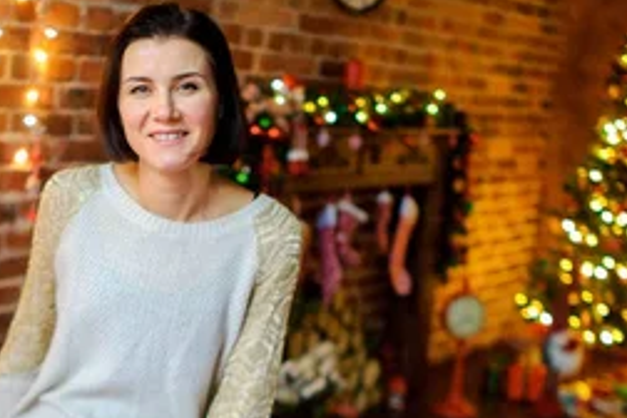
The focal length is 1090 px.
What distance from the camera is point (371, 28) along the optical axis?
4355mm

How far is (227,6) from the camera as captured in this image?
3.54 metres

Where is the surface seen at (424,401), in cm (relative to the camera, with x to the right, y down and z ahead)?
(45, 78, 439)

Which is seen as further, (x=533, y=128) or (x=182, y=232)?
(x=533, y=128)

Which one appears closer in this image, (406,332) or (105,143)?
(105,143)

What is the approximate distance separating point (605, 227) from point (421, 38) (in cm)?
111

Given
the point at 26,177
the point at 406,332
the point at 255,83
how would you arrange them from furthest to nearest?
the point at 406,332
the point at 255,83
the point at 26,177

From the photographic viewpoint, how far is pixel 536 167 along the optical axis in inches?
233

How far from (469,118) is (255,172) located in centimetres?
196

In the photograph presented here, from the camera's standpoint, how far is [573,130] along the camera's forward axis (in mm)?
5948

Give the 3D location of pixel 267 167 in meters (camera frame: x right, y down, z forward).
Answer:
(-0.15, -0.13, 3.50)

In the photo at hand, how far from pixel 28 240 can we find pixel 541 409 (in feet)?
7.53

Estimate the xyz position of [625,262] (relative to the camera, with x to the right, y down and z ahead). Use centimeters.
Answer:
(129, 23, 459)

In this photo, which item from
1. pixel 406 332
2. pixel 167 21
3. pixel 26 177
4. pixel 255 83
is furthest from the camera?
pixel 406 332

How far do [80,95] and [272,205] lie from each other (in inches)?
54.5

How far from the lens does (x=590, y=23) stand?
5891mm

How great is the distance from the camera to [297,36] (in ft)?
12.9

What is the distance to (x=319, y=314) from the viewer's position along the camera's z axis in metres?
3.86

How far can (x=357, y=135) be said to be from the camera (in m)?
3.93

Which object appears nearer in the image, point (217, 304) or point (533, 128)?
point (217, 304)

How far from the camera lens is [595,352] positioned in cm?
544

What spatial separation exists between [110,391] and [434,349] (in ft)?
11.7

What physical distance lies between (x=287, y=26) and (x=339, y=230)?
75 cm
